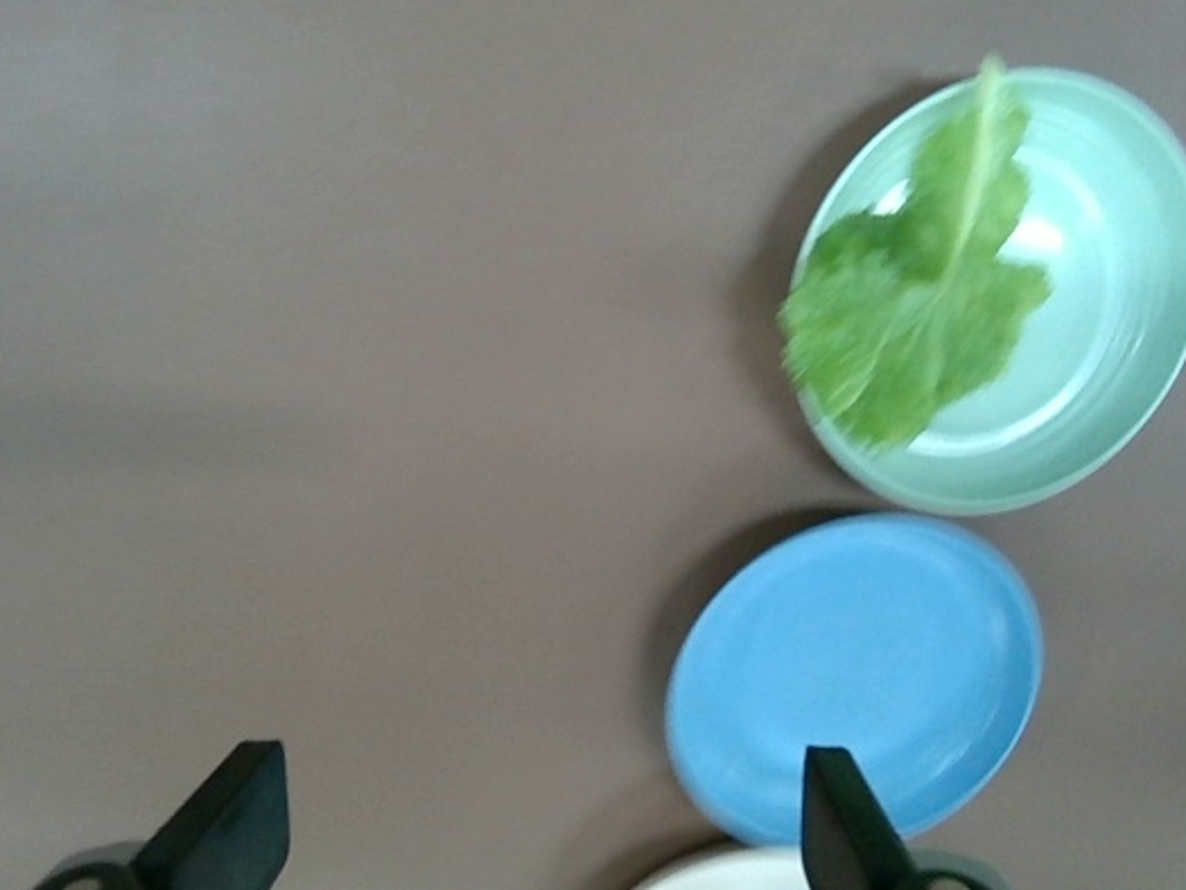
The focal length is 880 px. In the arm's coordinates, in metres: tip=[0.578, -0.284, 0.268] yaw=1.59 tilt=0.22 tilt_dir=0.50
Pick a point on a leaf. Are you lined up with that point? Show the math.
Leaf: at (904, 308)
Spot straight below the gripper: (518, 439)
Gap right in the image ≈ 0.174 m
Gap up in the image ≈ 0.059 m
Image right, in the arm's axes = (cos(yaw), sin(yaw)) = (cos(1.59), sin(1.59)) = (-0.019, 1.000)
Image up, in the arm's axes = (-sin(yaw), cos(yaw)) = (-1.000, -0.019)
Move = gap right × image right + gap up × image up = 0.174 × (-0.019, 1.000) + 0.059 × (-1.000, -0.019) = (-0.062, 0.173) m
New position = tip + move = (0.578, -0.284) + (-0.062, 0.173) = (0.516, -0.111) m
Distance to move = √((-0.062)² + 0.173²) = 0.184 m
Lined up (within 0.02 m)? 0.184 ≥ 0.02, so no
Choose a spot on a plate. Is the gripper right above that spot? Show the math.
Plate: at (875, 635)
Spot straight below the gripper: (518, 439)
Gap right in the image ≈ 0.183 m
Gap up in the image ≈ -0.117 m
Image right, in the arm's axes = (cos(yaw), sin(yaw)) = (cos(1.59), sin(1.59)) = (-0.019, 1.000)
Image up, in the arm's axes = (-sin(yaw), cos(yaw)) = (-1.000, -0.019)
Move = gap right × image right + gap up × image up = 0.183 × (-0.019, 1.000) + (-0.117) × (-1.000, -0.019) = (0.114, 0.185) m
New position = tip + move = (0.578, -0.284) + (0.114, 0.185) = (0.692, -0.099) m
Distance to move = √(0.114² + 0.185²) = 0.217 m
Lined up (within 0.02 m)? 0.217 ≥ 0.02, so no
